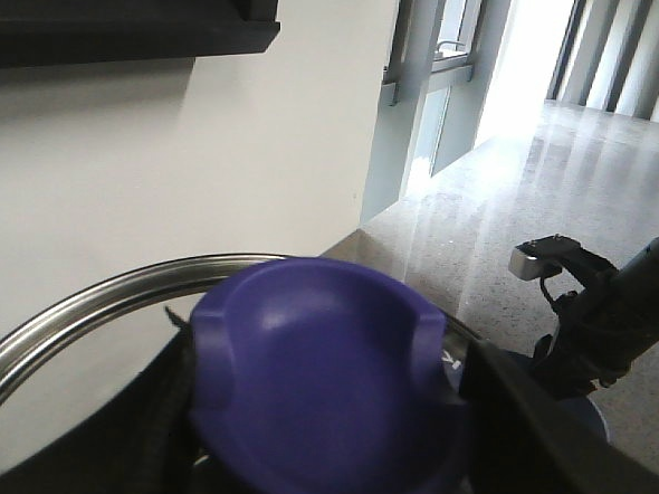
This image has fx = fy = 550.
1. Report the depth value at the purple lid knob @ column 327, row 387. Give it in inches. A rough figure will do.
about 4 in
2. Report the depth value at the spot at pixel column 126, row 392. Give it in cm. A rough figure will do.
about 8 cm
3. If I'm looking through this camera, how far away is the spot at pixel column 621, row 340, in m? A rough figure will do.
about 0.43 m
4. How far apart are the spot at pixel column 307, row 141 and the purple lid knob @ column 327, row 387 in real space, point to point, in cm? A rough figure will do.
about 54 cm
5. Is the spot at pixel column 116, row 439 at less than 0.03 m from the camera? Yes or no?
no
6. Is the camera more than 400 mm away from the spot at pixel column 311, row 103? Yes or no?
yes
